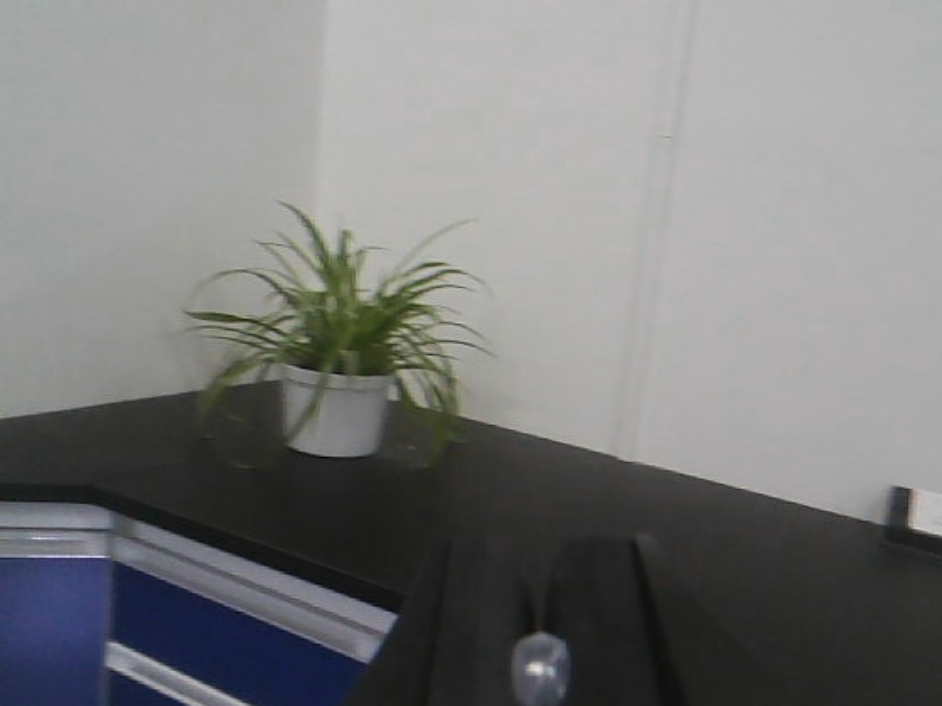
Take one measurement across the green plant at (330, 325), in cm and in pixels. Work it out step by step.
Real size ≈ 53.3 cm
Edge pixels: (187, 310), (481, 341)
Size in pixels = √((481 - 187)² + (341 - 310)²) = 296 px
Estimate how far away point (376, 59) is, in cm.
165.5
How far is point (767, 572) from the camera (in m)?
1.049
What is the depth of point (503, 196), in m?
1.566
